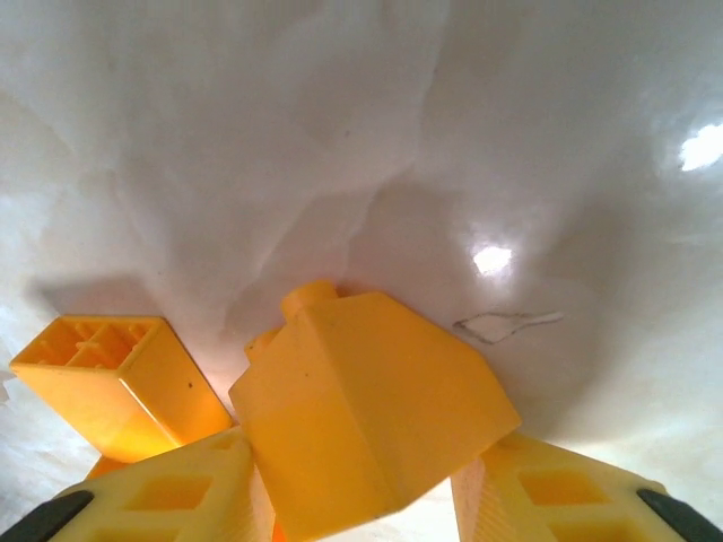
estimated depth of point (109, 261) (metres) = 0.087
the sloped yellow lego at (373, 419) z-depth (metres) = 0.060
depth of point (573, 372) (metres) = 0.075
measured depth of point (428, 342) (metres) = 0.072
distance between point (270, 494) and the sloped yellow lego at (373, 419) (metres) = 0.030
point (270, 494) depth (metres) = 0.077
